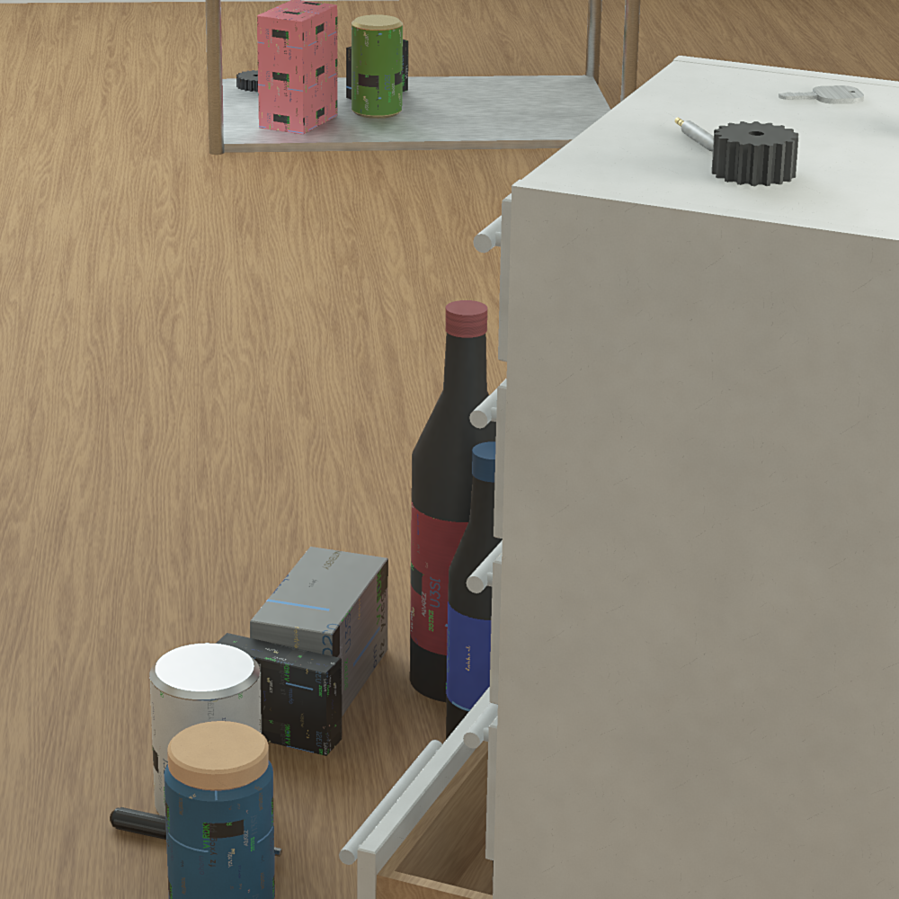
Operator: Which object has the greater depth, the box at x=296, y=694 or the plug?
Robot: The box is more distant.
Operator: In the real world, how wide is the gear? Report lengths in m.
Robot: About 0.04 meters across.
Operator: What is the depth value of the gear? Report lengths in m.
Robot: Maybe 1.25 meters.
